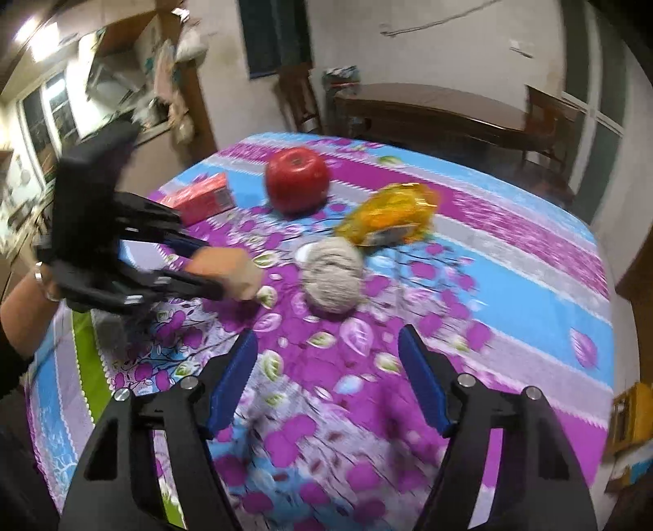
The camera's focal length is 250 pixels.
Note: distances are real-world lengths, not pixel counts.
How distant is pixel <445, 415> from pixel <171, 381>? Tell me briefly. approx 21.1 centimeters
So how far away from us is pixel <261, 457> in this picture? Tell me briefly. It's about 13.5 centimeters away.
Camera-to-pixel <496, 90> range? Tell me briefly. 114.9 centimeters, roughly.
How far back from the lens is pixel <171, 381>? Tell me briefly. The camera is 17.2 centimeters from pixel <171, 381>.
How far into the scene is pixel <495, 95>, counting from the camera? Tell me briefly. Somewhere near 118.2 centimeters.
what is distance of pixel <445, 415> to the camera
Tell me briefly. Pixel <445, 415> sits about 6.4 centimeters away.
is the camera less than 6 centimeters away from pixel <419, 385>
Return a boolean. false
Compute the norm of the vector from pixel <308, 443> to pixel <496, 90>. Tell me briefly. 216.0 centimeters or so.
